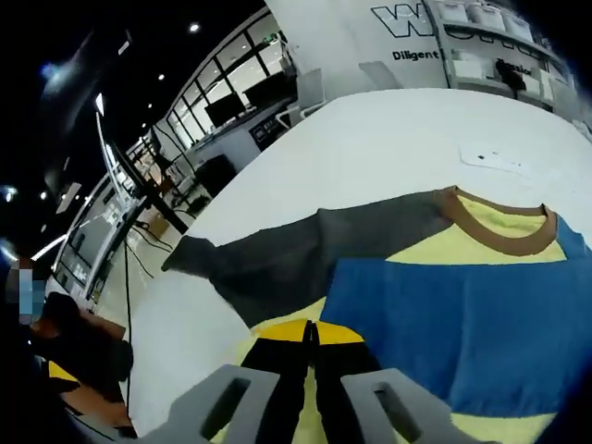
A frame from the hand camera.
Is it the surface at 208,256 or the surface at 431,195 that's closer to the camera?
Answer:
the surface at 431,195
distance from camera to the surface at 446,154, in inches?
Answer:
7.9 inches
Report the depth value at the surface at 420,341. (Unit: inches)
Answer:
3.5 inches
